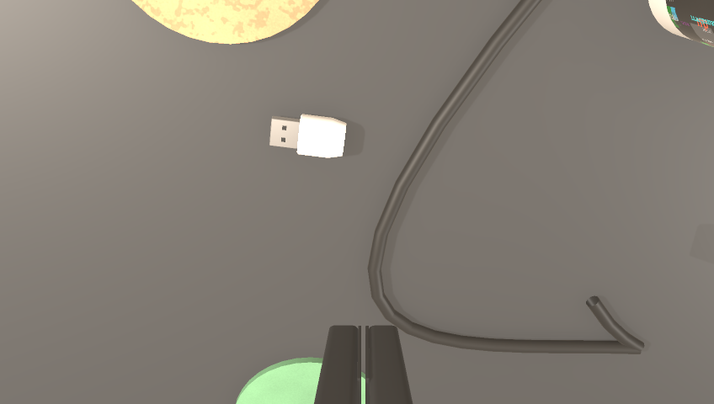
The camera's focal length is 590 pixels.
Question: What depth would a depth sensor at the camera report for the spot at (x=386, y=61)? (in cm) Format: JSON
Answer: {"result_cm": 24.5}

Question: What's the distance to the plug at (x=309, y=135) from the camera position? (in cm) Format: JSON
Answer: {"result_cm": 24.8}

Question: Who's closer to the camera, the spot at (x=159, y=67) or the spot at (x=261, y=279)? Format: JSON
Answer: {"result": "spot at (x=159, y=67)"}

